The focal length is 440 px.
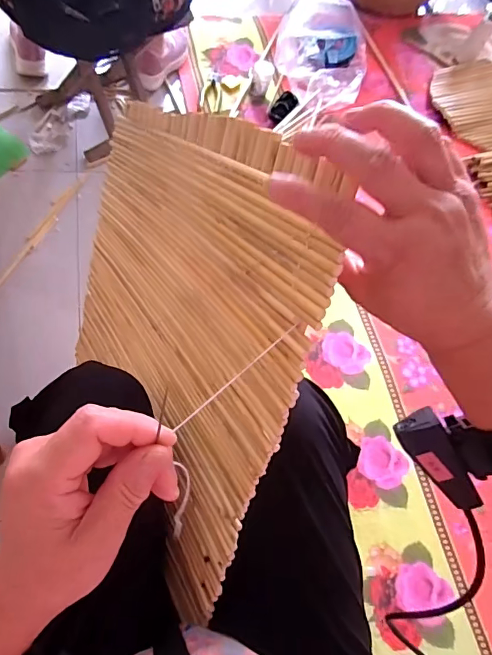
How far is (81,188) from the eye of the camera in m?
1.029

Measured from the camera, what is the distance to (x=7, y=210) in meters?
1.035

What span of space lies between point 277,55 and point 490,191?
2.137 ft

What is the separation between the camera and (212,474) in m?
0.389

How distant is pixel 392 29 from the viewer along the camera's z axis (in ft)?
5.166

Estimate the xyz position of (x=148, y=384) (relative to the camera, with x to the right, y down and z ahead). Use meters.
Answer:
(-0.130, 0.077, 0.531)

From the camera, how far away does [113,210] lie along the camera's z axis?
2.186ft

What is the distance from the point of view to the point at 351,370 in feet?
3.173

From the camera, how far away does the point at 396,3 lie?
5.306 ft

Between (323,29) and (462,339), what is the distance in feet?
4.427

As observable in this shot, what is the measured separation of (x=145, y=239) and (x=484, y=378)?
399 mm

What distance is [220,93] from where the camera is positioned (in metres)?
1.288

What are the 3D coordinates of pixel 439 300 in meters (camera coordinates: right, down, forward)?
(0.100, -0.009, 0.285)

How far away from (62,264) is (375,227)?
831mm

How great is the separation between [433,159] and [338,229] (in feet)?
0.191

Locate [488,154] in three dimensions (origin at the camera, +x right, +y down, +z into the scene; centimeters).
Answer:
(55.6, -39.8, 135.4)

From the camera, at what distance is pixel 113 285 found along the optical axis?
0.647 m
